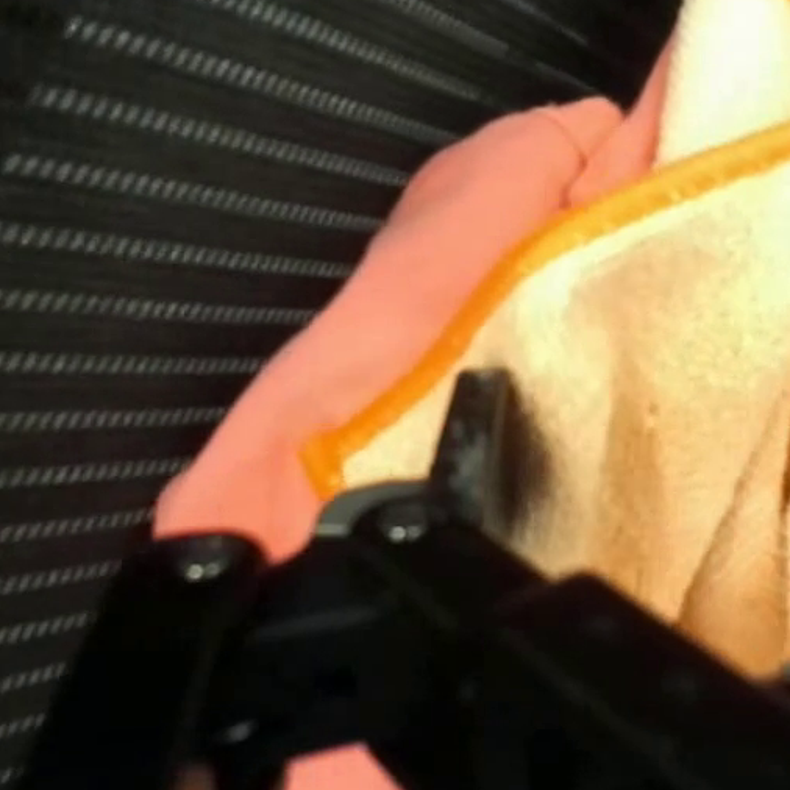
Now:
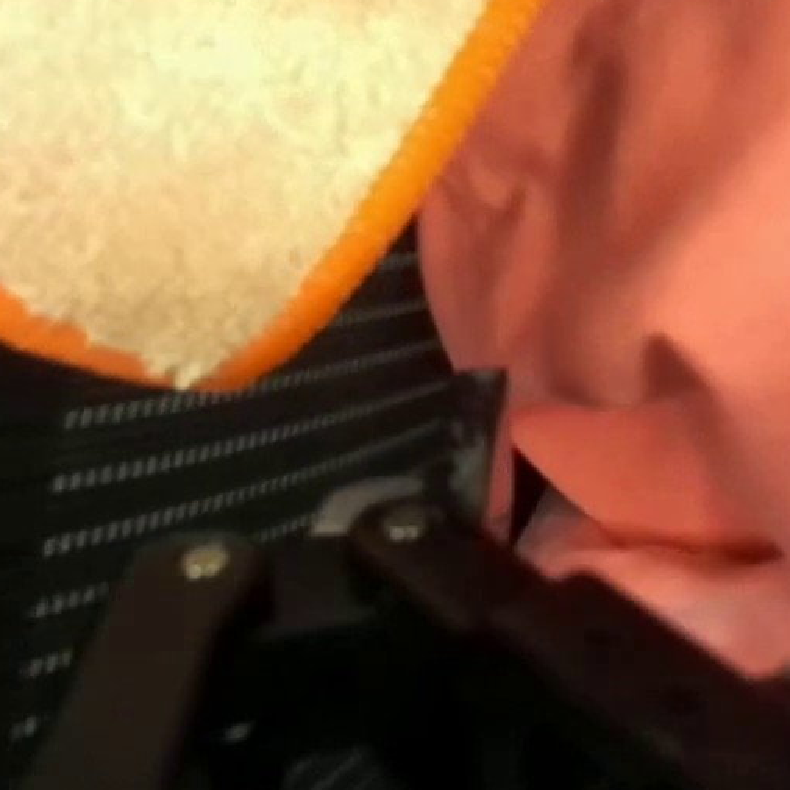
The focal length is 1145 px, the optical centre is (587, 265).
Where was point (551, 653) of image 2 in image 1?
on the gripper
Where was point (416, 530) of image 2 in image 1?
on the gripper
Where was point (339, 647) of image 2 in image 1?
on the gripper
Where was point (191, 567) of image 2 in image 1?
on the gripper
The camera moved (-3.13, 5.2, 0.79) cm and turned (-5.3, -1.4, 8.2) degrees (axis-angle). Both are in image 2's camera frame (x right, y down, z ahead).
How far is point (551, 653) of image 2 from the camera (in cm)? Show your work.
In image 1: it moves with the camera, so can't triangulate
Depth by eye ≈ 8.9 cm
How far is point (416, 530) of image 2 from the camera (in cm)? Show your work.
In image 1: it moves with the camera, so can't triangulate
Depth by eye ≈ 11.4 cm
